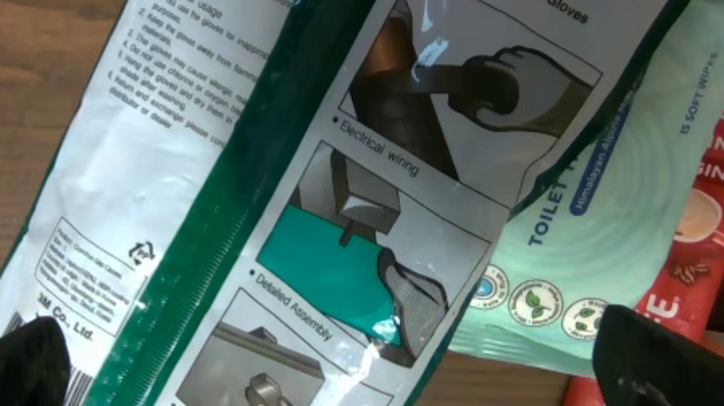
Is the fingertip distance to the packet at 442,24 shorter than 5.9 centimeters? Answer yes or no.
No.
